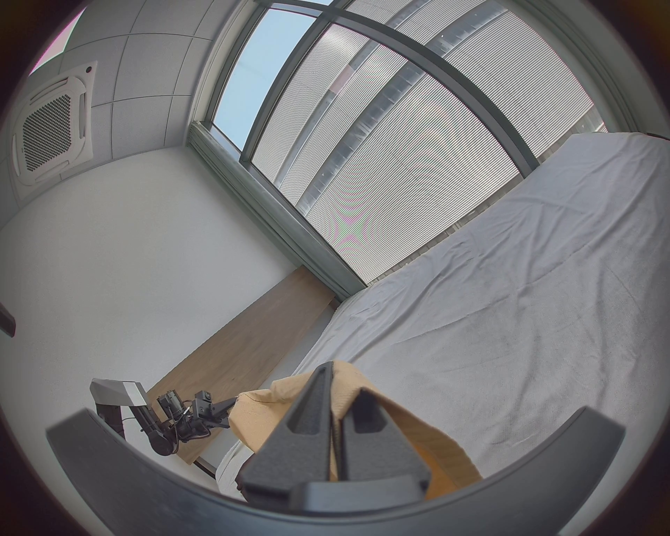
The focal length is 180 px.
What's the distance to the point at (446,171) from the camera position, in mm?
Roughly 868 mm
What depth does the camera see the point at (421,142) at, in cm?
Roughly 86.0 cm
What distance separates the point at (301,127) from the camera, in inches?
Roughly 44.0 in
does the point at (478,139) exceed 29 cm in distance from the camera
Yep
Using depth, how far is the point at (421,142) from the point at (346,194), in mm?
Roughly 594 mm
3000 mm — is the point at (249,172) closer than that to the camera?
Yep
